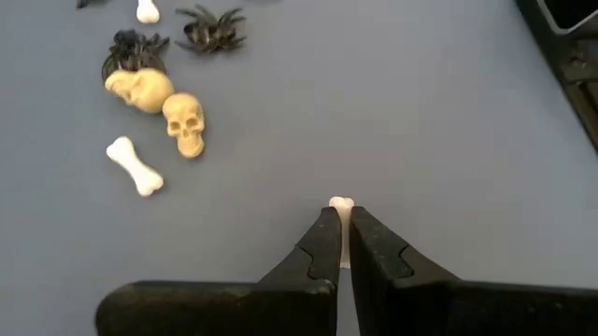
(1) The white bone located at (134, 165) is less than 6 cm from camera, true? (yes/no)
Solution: no
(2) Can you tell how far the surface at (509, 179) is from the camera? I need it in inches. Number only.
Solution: 5.3
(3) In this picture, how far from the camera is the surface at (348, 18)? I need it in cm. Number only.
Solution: 15.4
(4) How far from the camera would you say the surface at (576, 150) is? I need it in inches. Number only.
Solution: 5.7
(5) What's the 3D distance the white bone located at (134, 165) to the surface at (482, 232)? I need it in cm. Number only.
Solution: 14.0
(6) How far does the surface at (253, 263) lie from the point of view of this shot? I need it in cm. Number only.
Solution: 10.9
